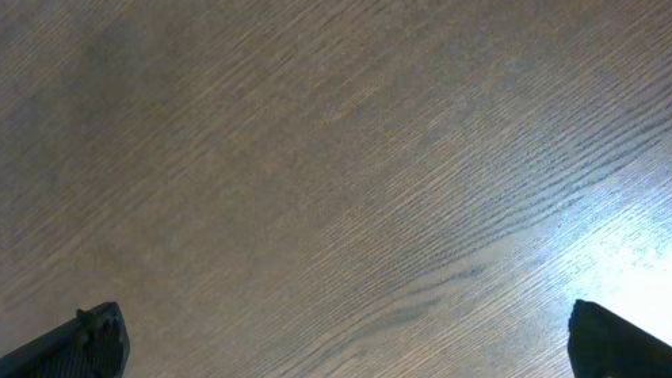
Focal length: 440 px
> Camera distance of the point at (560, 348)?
The point at (560, 348) has a depth from the camera of 28.9 cm.
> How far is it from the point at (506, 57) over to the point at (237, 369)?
A string stretched from the point at (506, 57) to the point at (237, 369) would measure 27.0 cm.
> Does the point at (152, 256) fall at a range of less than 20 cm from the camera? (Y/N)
N
